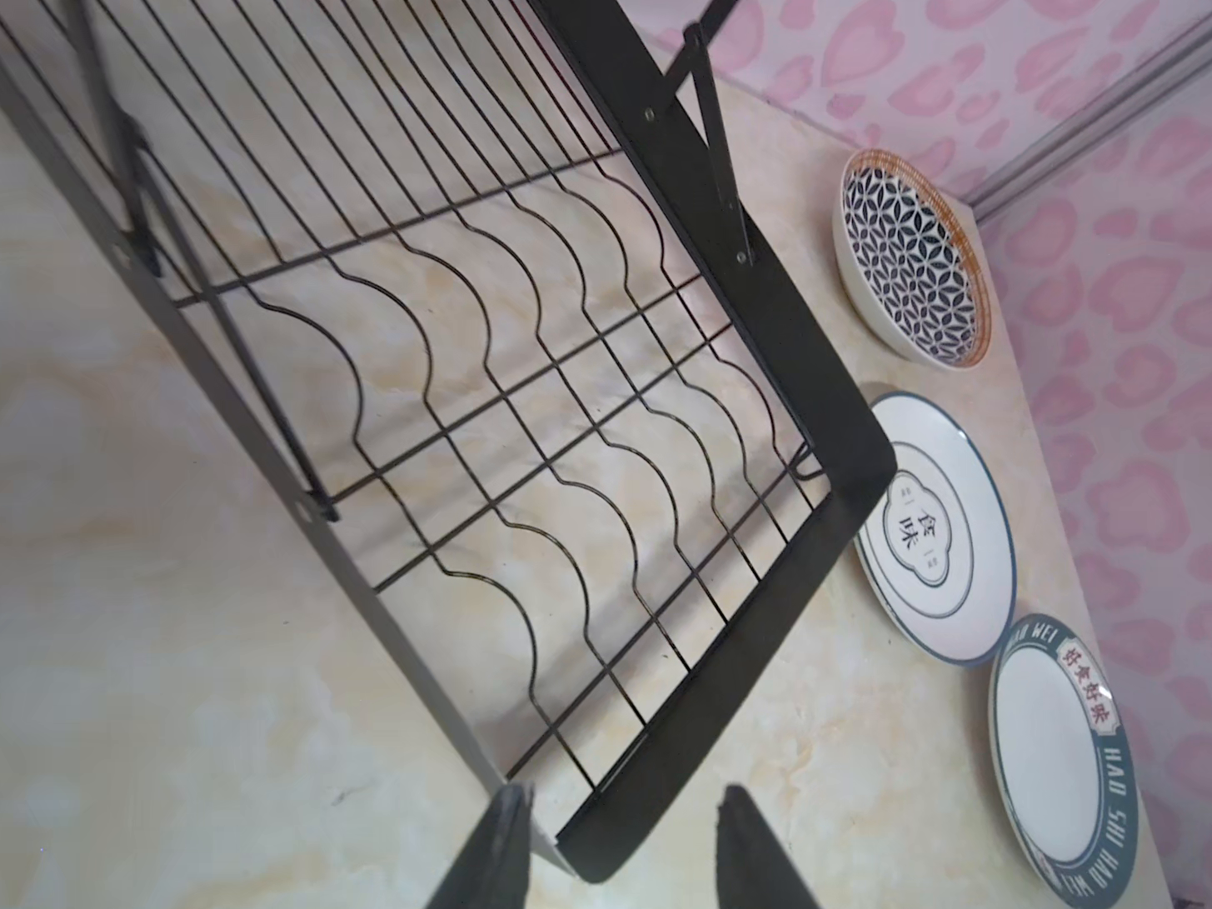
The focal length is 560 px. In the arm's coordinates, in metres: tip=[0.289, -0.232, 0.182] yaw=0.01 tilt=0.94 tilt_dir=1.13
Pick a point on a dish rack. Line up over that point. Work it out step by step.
Dish rack: at (409, 206)
Going straight down, the gripper lands at: (415, 756)
Offset right in the image ~ -0.035 m
Offset up in the image ~ 0.237 m
Image right, in the arm's axes = (cos(yaw), sin(yaw)) = (cos(0.01), sin(0.01)) = (1.000, 0.010)
Image up, in the arm's axes = (-sin(yaw), cos(yaw)) = (-0.010, 1.000)
Move = offset right * image right + offset up * image up = -0.035 * (1.000, 0.010) + 0.237 * (-0.010, 1.000) = (-0.037, 0.237) m
Goal = tip + move = (0.289, -0.232) + (-0.037, 0.237) = (0.252, 0.005) m
Length of the move = sqrt((-0.037)**2 + 0.237**2) = 0.240 m
Lined up before moving (within 0.02 m)? 0.240 >= 0.02, so no
